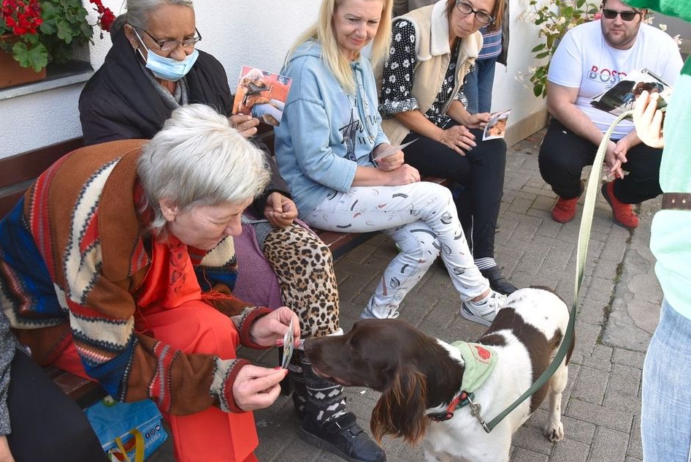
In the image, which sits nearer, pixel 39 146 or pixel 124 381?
pixel 124 381

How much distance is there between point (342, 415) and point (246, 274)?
2.49 feet

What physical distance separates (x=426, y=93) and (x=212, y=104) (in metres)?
1.59

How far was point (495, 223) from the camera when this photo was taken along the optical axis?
4413 mm

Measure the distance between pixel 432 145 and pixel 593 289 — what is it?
1.44 m

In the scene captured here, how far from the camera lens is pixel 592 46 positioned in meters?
4.90

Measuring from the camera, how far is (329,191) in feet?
11.5

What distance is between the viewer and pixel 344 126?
3567 millimetres

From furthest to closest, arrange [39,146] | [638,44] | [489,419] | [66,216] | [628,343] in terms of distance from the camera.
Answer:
1. [638,44]
2. [628,343]
3. [39,146]
4. [489,419]
5. [66,216]

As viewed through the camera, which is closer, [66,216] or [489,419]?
[66,216]

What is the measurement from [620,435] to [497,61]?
3232 millimetres

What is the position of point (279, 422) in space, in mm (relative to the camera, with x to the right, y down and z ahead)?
(-313, 905, 3161)

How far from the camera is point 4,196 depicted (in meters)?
2.81

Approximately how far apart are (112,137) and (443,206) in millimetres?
1716

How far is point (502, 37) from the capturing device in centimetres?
533

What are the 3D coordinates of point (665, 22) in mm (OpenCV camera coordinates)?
(5607, -3658, 11944)

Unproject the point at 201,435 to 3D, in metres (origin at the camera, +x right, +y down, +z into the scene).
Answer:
(-0.49, 0.69, 2.24)

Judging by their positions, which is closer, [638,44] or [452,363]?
[452,363]

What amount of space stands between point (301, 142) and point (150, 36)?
88 centimetres

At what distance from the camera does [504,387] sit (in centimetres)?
244

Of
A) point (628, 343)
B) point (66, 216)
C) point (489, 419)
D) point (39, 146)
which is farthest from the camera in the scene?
point (628, 343)

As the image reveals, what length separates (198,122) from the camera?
6.74ft

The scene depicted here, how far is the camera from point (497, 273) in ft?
14.4
